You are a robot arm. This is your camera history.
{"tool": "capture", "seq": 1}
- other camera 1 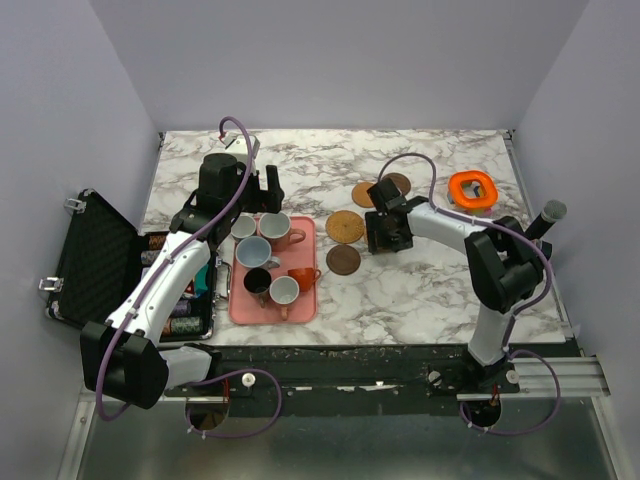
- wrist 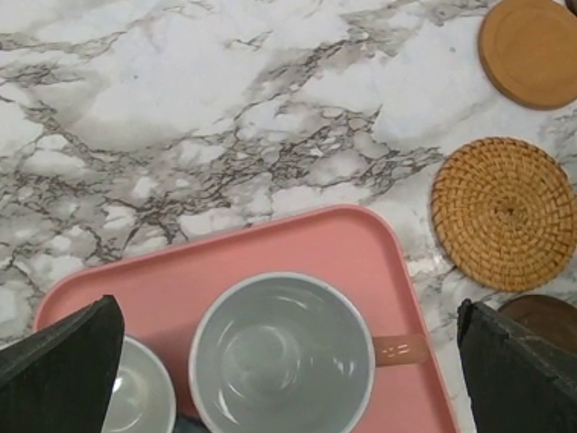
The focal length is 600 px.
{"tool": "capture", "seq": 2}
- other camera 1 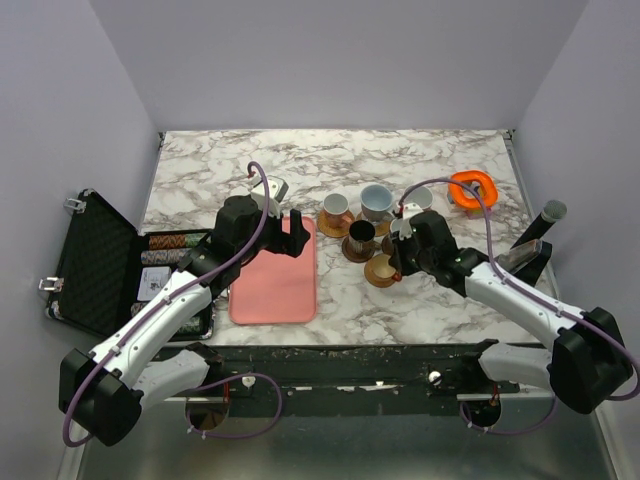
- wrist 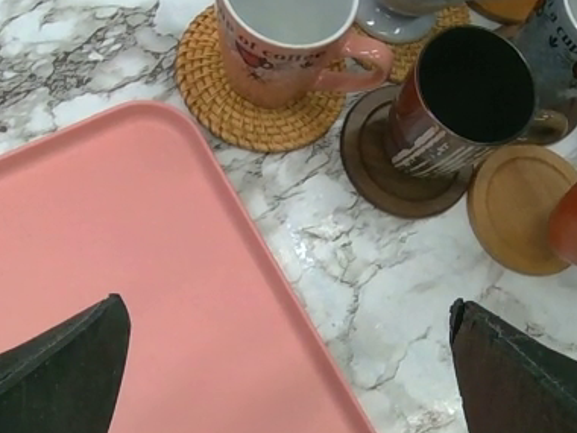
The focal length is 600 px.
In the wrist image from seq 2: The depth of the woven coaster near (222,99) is 14.3 inches.
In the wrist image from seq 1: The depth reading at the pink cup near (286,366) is 12.4 inches.
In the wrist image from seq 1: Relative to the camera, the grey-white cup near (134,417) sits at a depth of 11.8 inches.
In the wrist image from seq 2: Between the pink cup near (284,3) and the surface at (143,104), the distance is 3.8 inches.
